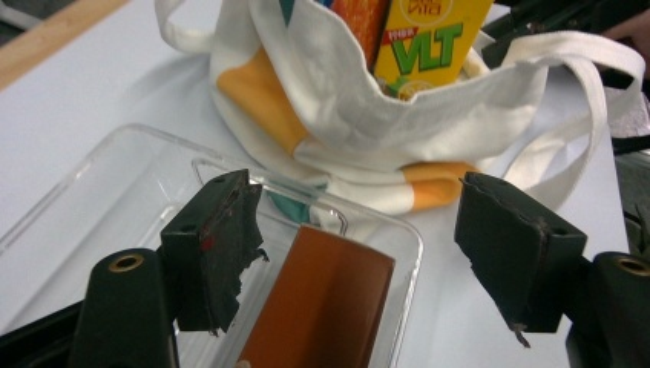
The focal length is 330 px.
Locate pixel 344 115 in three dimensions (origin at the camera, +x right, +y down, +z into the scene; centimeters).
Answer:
(0.8, -3.1, 14.8)

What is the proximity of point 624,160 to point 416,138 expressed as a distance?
1.467 meters

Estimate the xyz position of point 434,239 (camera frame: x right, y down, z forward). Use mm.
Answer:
(76, 39, 232)

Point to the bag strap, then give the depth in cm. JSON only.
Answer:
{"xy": [590, 100], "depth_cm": 15.6}

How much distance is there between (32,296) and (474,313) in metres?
0.261

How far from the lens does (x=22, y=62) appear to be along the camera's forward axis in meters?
0.320

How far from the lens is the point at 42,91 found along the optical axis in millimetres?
275

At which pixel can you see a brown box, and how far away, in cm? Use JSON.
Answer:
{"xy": [322, 307], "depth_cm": 14.1}

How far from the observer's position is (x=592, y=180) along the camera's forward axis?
0.275 metres

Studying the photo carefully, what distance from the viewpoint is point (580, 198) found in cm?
26.3

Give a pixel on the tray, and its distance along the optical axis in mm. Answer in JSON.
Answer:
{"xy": [98, 190], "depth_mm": 230}

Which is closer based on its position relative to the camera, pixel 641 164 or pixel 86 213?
pixel 86 213

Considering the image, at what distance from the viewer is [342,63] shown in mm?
152

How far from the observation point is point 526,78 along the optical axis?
0.189 m

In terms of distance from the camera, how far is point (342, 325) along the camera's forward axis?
0.137 metres

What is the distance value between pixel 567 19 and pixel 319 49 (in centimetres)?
24.3

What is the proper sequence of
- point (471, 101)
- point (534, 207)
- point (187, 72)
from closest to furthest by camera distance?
point (534, 207) → point (471, 101) → point (187, 72)

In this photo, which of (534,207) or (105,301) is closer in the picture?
(105,301)

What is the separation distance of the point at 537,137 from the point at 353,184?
187mm

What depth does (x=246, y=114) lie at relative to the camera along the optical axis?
22.6cm
